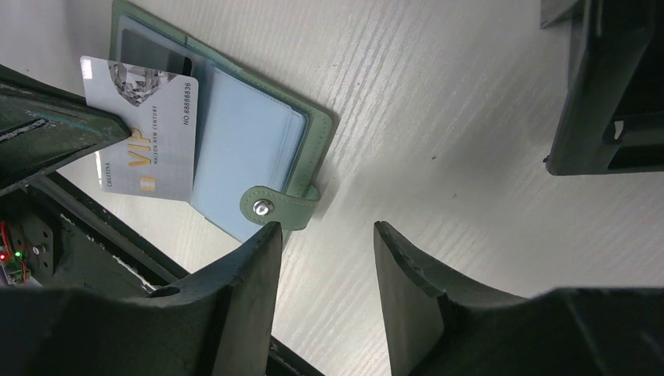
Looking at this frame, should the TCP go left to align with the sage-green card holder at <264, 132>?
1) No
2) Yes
2
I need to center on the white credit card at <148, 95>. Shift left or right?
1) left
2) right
1
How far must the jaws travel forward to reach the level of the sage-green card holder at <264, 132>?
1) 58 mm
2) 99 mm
1
